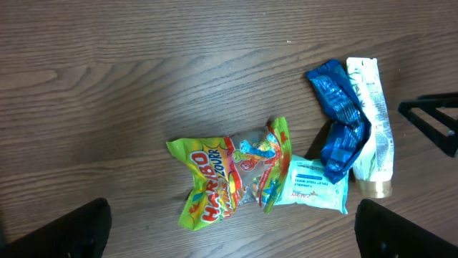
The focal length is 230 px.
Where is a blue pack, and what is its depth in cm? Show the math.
Location: (348, 135)
Endpoints: (331, 59), (350, 167)
Size in pixels = sqrt((350 - 331)^2 + (167 - 59)^2) = 110 px
True size: about 15.8 cm
Depth = focal length * true size / size in pixels = 230 * 15.8 / 110 = 33.0 cm
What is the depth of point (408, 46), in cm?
38.0
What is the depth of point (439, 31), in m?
0.388
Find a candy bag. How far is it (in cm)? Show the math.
Location: (309, 189)
Endpoints: (312, 205), (318, 160)
Size in pixels = sqrt((318 - 312)^2 + (205 - 160)^2) = 45 px
True size: about 6.9 cm
Depth = focal length * true size / size in pixels = 230 * 6.9 / 45 = 35.3 cm
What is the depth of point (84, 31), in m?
0.288
